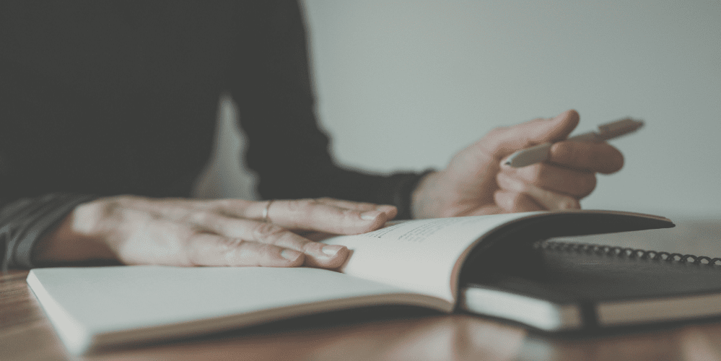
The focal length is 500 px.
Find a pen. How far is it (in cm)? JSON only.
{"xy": [588, 136], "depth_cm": 32.0}
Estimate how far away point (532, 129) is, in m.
0.304
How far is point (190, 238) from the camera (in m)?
0.281
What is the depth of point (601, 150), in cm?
30.9
